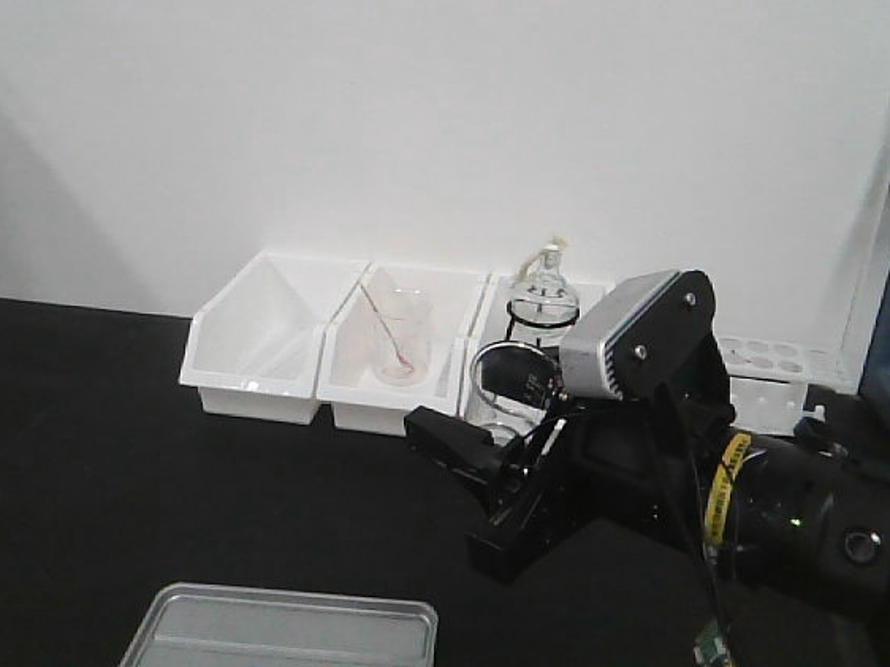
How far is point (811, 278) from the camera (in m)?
0.919
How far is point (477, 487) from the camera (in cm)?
36.5
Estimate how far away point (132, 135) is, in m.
1.046
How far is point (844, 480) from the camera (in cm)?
29.1
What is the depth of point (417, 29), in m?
0.900
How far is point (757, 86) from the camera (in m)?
0.848
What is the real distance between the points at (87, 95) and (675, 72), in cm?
75.2
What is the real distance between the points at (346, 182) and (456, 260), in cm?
17.3
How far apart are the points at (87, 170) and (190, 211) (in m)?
0.159
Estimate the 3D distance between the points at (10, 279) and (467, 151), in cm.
74.5
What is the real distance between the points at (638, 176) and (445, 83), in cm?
25.1
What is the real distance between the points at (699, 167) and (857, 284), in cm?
23.0
